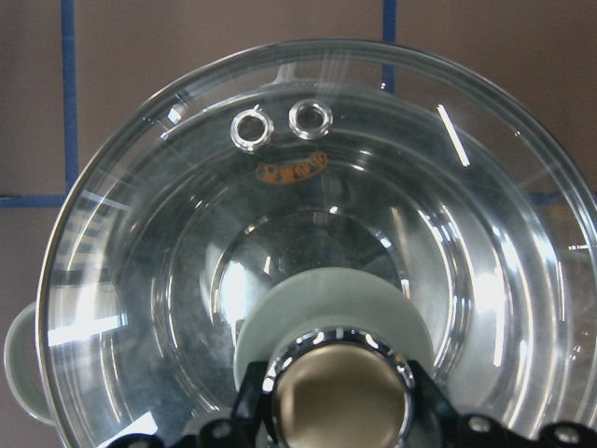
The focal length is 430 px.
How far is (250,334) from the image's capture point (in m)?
0.160

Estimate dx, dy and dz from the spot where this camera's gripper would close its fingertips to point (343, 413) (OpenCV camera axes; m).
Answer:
(0.001, -0.003, -0.031)

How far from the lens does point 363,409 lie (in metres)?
0.129

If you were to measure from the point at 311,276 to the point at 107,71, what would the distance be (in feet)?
0.847

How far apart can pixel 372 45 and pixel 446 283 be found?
5.65 inches

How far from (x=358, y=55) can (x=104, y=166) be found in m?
0.125

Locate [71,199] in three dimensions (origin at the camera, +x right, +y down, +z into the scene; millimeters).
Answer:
(-103, -10, 191)

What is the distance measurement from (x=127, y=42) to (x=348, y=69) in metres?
0.205

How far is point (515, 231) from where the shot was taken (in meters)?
0.216

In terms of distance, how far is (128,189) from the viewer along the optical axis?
20.3 centimetres

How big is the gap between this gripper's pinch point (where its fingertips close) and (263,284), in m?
0.101

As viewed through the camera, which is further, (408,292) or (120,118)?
(120,118)

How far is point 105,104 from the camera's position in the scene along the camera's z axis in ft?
1.065

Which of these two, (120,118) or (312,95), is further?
(120,118)

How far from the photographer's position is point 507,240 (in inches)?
8.72

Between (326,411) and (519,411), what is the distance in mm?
135

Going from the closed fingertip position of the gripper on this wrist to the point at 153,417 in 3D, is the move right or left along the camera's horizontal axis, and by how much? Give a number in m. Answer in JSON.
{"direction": "left", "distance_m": 0.086}

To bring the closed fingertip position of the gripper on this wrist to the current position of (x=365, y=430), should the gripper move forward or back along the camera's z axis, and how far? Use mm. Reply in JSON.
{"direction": "back", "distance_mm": 32}

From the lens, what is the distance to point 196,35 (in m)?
0.320

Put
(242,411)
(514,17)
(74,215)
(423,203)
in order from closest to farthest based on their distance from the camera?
(242,411) < (74,215) < (423,203) < (514,17)

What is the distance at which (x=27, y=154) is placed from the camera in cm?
32.8

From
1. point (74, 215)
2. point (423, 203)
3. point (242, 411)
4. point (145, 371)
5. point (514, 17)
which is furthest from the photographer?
point (514, 17)

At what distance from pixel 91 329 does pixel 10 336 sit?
44mm

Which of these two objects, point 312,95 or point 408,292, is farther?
point 408,292

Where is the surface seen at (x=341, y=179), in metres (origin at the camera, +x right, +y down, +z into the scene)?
(0.022, -0.024, 0.247)

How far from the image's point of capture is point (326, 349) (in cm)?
13.2

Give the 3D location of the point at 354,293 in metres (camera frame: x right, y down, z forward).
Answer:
(0.018, 0.027, 0.158)
